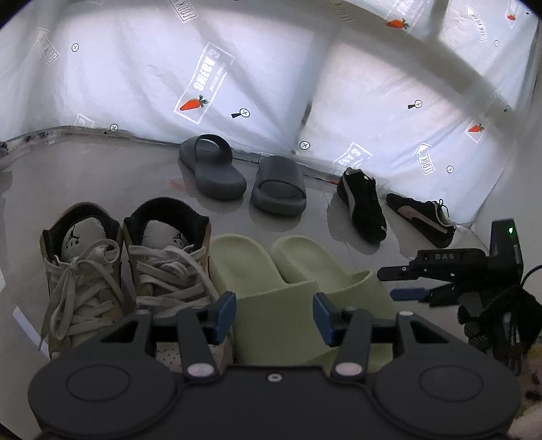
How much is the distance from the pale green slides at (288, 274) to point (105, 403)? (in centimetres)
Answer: 27.7 cm
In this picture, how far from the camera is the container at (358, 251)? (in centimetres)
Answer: I don't see any container in this image.
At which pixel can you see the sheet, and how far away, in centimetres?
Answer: (135, 85), 51.1 cm
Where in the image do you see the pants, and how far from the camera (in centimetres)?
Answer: I can't find the pants in this picture.
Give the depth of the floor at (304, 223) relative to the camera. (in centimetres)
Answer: 50.4 cm
